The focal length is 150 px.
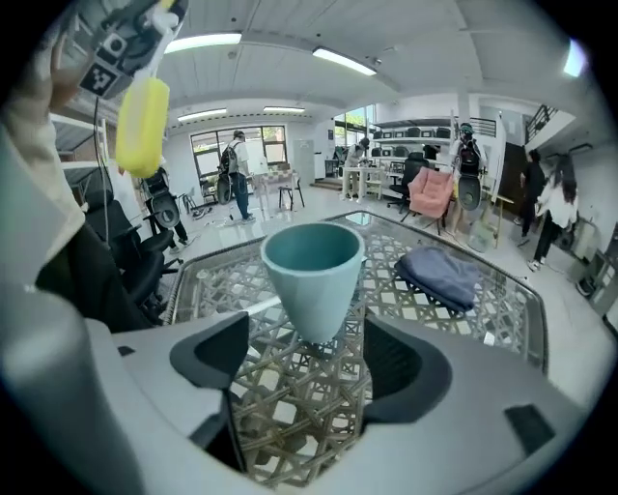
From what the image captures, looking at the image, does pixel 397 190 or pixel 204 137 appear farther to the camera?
pixel 204 137

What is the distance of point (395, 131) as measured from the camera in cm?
240.3

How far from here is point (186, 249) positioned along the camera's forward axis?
181.3 cm

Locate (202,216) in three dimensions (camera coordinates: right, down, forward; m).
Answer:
(-2.674, -0.748, 3.191)

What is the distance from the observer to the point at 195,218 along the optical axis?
312.1cm

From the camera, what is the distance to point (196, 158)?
392.4 cm

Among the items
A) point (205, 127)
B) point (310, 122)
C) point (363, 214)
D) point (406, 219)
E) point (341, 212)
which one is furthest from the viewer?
point (310, 122)

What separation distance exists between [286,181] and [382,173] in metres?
2.21

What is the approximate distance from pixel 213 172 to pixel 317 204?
166.40 inches

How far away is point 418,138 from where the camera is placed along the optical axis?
205.6 cm

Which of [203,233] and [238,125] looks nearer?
[203,233]

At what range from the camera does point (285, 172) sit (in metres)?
2.34

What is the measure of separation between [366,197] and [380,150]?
1.23 m

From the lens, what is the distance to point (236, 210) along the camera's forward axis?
334.4 cm

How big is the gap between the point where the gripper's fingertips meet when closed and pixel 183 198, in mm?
5312

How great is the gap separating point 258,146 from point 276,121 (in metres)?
1.19

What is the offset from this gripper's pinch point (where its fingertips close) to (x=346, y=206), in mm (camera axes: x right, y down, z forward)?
(814, -874, 2835)

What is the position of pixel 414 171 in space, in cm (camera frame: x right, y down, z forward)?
(200.5, -138.5, 219.4)

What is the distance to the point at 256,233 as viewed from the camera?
2100mm

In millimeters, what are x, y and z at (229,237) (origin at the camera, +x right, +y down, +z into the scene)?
(-1191, -125, 2057)

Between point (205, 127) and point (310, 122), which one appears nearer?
point (205, 127)

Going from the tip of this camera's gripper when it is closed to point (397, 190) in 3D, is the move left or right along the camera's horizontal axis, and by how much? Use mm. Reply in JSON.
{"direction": "right", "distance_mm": 1662}

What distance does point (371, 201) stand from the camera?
3201 mm

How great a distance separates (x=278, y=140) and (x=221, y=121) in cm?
221.1

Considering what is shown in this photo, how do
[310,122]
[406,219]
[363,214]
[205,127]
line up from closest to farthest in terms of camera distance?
[363,214] → [406,219] → [205,127] → [310,122]

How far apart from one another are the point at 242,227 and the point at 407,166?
3265 mm
